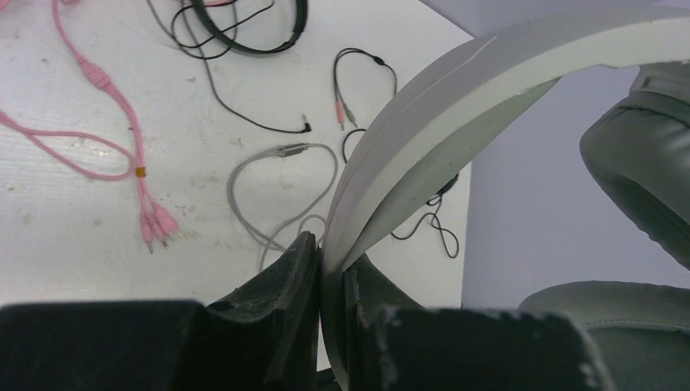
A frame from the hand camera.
Q1. From where the camera stands, is point (609, 103) or point (474, 160) closer?
A1. point (609, 103)

Q2. Tell me which of point (166, 366) and point (160, 261) sits nearer to the lens.
A2. point (166, 366)

Q3. How far off is point (337, 221) from whoever took this picture? No need to be exact.
A3. approx. 0.10 meters

Q4. need distance point (316, 285) to point (609, 103)
No need to be exact.
A4. approx. 0.83 meters

Q5. What is the distance between the camera and point (316, 285)? No need to be exact.
A5. approx. 0.10 meters

